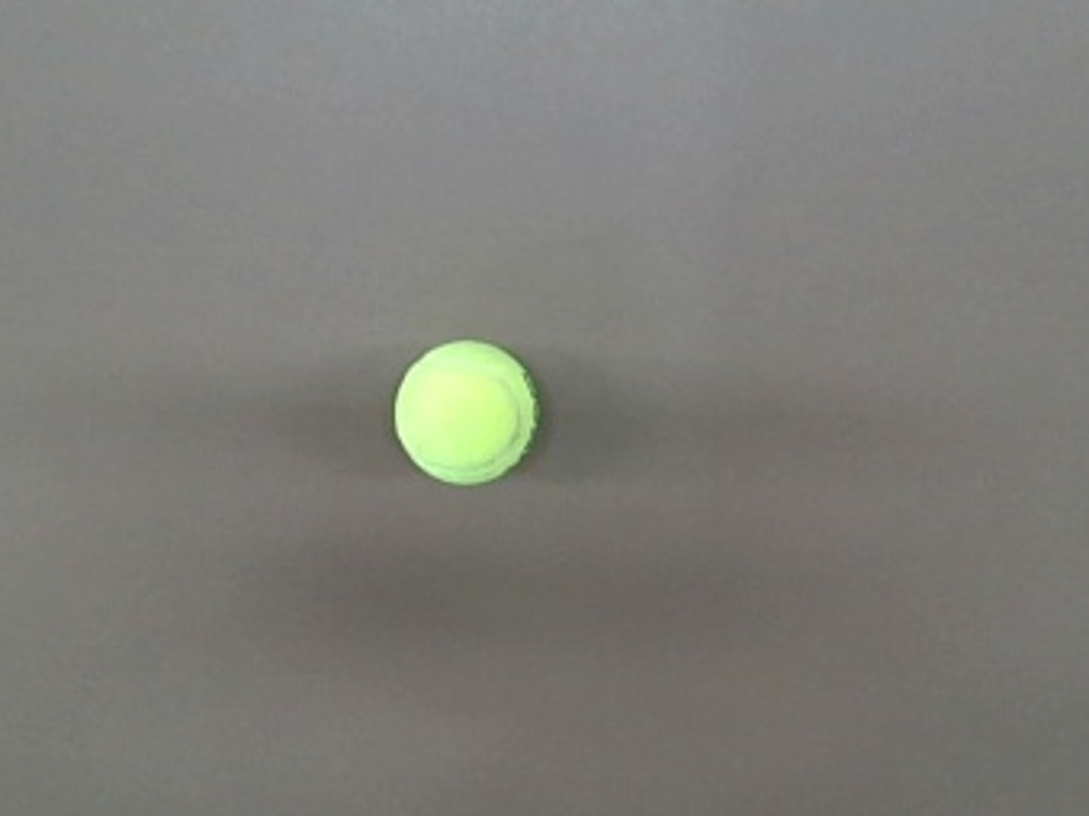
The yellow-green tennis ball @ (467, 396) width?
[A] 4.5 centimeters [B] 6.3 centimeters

[B]

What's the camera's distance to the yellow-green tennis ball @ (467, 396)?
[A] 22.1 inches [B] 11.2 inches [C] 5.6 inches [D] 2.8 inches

[A]

